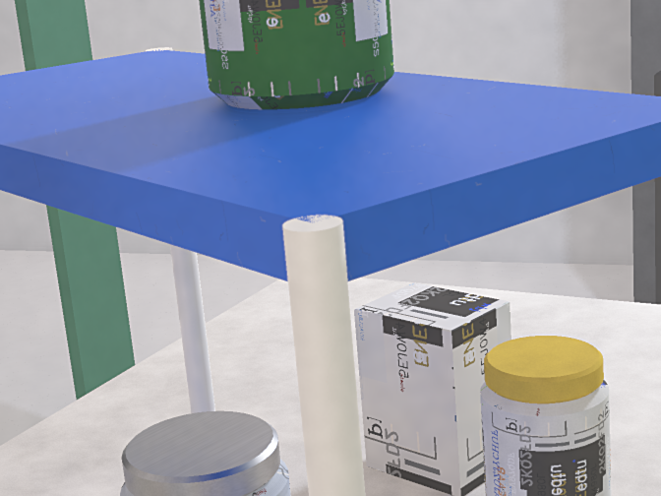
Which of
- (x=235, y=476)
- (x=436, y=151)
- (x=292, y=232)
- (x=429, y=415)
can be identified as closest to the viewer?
(x=292, y=232)

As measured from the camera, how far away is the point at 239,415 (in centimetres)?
56.8

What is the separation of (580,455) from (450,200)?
357mm

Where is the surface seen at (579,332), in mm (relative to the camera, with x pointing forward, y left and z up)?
(1018, -211, -71)

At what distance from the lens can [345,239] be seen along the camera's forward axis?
0.976 ft

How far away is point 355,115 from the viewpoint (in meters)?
0.422

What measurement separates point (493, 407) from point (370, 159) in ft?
1.062

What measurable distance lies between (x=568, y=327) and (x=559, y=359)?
1.283ft

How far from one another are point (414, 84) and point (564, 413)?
23.2 cm

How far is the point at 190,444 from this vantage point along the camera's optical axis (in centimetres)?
54.3

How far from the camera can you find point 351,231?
29.8 cm

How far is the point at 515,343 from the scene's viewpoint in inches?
26.60

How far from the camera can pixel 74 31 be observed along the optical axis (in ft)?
8.581

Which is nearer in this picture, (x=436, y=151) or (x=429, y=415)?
(x=436, y=151)

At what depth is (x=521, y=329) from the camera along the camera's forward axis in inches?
40.79

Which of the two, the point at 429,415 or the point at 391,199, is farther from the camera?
the point at 429,415

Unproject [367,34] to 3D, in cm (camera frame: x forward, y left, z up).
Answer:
(44.3, -1.4, 7.8)
